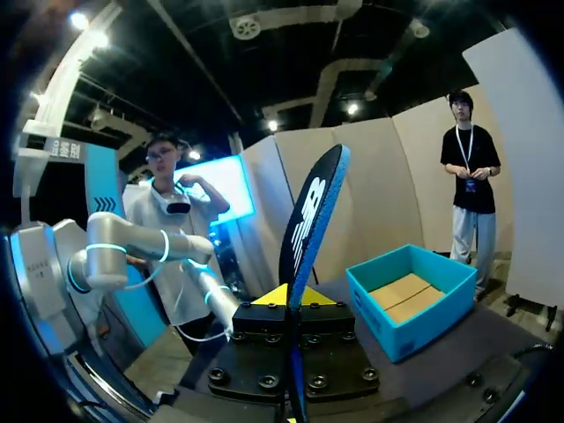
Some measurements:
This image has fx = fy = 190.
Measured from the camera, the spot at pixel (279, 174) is 1.8 metres away.
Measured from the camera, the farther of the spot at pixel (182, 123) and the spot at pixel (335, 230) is the spot at pixel (182, 123).
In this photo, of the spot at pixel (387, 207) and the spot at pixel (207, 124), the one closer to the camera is the spot at pixel (387, 207).
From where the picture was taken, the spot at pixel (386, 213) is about 1.9 metres away.
